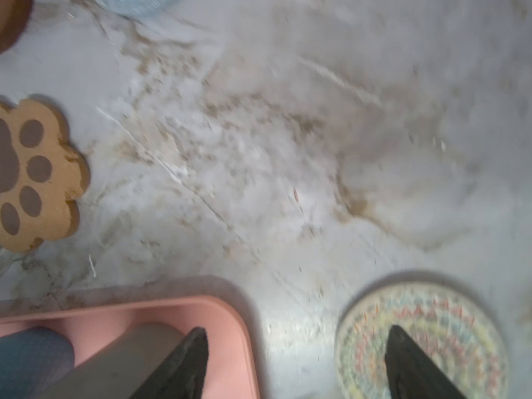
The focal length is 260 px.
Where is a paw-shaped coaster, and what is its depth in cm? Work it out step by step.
Pixel: (21, 176)
Opposite edges: (7, 248), (36, 101)
Span in pixels = √((36 − 7)² + (248 − 101)²) = 150 px
True span ≈ 11.7 cm
Distance from the camera = focal length × true span / span in pixels = 260 × 11.7 / 150 = 20.3 cm
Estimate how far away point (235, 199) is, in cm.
18.4
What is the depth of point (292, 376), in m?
0.188
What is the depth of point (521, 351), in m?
0.163
